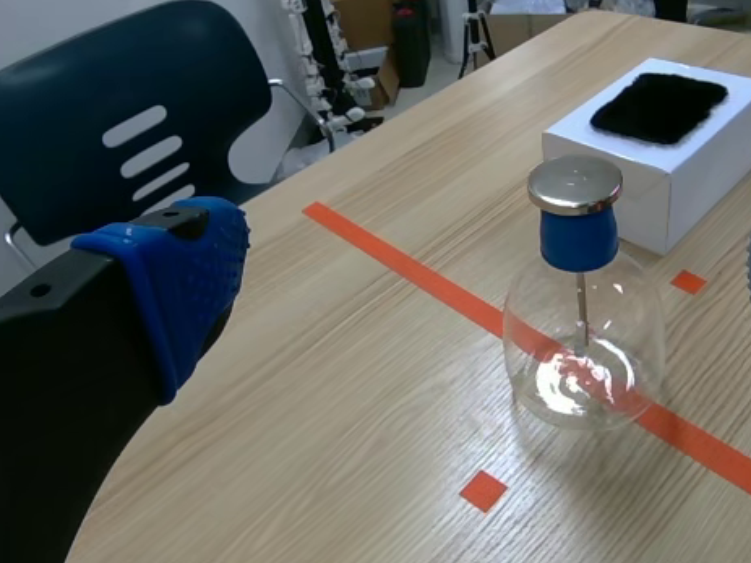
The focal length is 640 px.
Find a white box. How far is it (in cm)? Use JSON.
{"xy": [675, 182], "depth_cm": 45.5}
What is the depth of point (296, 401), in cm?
43.6
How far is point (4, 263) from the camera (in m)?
0.98
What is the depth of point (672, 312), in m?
0.45
